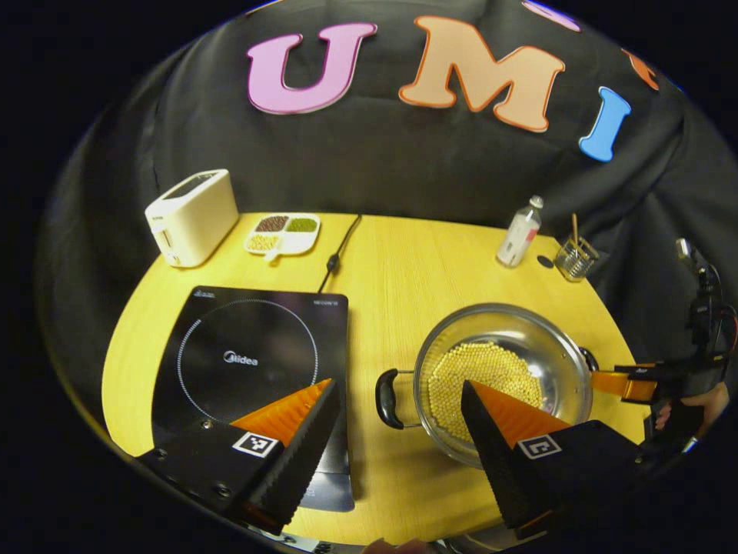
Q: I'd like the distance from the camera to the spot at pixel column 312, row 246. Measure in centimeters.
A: 50.2 centimeters
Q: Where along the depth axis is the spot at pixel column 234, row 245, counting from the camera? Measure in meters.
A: 0.500 meters
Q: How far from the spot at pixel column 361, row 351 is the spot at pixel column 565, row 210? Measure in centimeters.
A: 69.8 centimeters
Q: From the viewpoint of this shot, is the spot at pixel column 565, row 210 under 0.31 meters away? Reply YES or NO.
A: NO
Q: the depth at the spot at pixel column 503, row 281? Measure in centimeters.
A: 45.4 centimeters
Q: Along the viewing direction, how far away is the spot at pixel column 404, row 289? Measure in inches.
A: 16.8 inches
